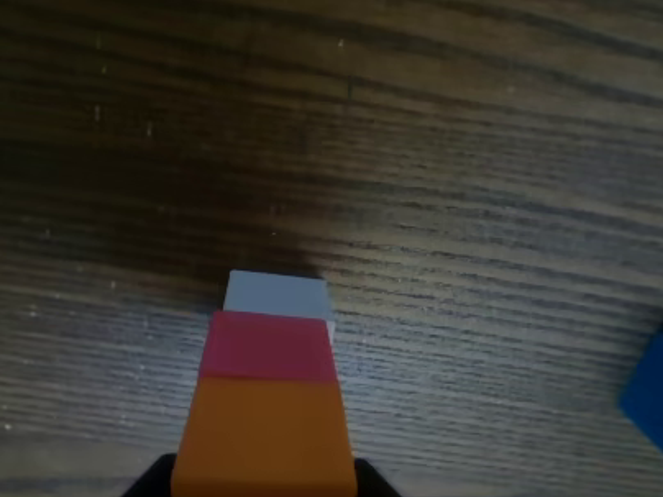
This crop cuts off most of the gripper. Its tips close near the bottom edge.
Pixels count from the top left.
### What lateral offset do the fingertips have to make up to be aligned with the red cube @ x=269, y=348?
0.001m to the right

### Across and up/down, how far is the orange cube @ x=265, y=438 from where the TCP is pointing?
0.001m to the right / 0.018m up

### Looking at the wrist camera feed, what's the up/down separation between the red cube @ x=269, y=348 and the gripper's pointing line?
0.018m up

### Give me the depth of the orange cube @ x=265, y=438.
0.083m

